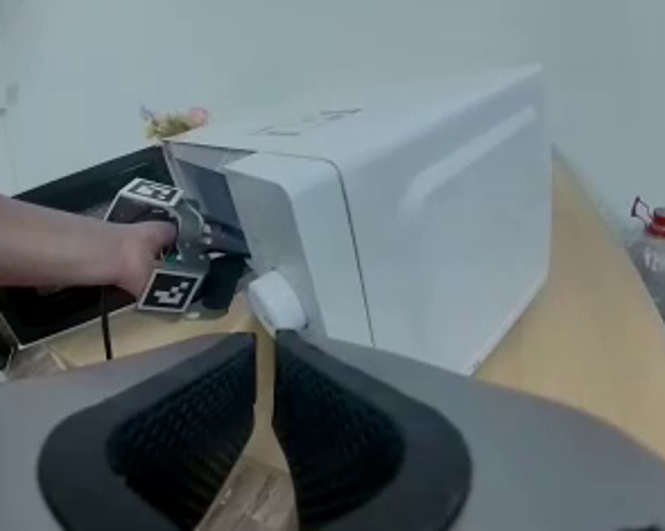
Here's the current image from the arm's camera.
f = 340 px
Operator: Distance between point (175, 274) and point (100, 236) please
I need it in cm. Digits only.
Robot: 8.0
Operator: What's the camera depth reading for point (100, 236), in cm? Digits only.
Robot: 27.5
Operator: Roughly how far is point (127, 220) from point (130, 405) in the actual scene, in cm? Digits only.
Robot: 33.0
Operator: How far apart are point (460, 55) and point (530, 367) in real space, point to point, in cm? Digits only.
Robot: 84.1
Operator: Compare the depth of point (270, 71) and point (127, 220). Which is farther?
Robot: point (270, 71)
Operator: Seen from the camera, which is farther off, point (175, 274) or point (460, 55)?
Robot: point (460, 55)
